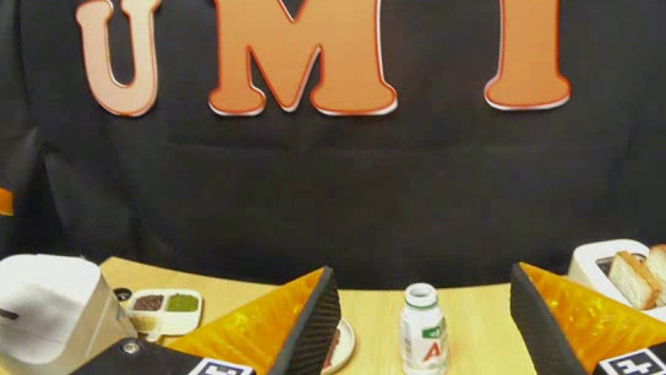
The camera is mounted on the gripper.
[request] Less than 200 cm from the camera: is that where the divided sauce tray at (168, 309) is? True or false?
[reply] True.
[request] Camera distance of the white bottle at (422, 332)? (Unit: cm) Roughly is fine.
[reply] Approximately 44 cm.
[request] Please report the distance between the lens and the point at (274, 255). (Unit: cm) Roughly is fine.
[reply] Approximately 87 cm.
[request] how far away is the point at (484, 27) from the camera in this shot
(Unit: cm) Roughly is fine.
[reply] Approximately 59 cm.
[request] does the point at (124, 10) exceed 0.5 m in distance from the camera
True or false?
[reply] True.
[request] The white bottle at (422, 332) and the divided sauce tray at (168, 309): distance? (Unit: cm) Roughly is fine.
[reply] Approximately 51 cm.
